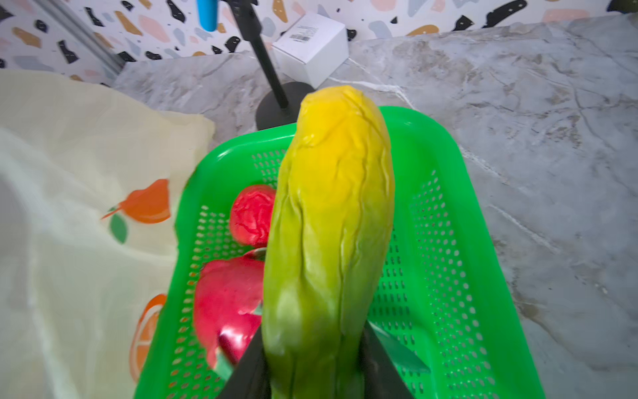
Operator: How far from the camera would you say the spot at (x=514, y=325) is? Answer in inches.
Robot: Roughly 5.1in from the viewpoint.
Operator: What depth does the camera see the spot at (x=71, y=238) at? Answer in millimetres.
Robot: I'd estimate 143mm.
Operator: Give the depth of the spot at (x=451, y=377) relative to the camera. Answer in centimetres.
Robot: The depth is 18.1cm.
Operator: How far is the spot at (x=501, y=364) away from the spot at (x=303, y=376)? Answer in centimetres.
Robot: It's about 14.1cm.
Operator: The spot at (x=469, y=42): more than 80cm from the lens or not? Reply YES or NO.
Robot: NO.
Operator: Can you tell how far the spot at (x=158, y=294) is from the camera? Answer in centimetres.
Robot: It's 17.1cm away.
